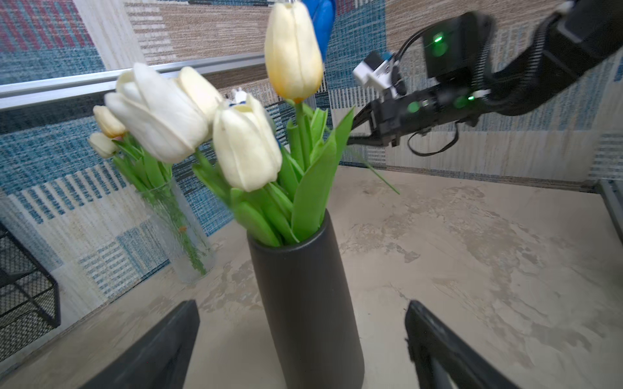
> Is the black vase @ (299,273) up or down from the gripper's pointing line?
Down.
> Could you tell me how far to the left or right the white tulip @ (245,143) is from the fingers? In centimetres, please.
Left by 2.5 centimetres.
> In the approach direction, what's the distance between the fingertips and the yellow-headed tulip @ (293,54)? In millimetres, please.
~68 millimetres.
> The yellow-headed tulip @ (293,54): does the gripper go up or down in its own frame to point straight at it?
Up.
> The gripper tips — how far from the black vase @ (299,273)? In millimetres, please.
~66 millimetres.
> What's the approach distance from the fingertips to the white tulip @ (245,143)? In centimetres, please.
~4.2 centimetres.
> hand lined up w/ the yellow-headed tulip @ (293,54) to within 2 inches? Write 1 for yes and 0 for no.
0
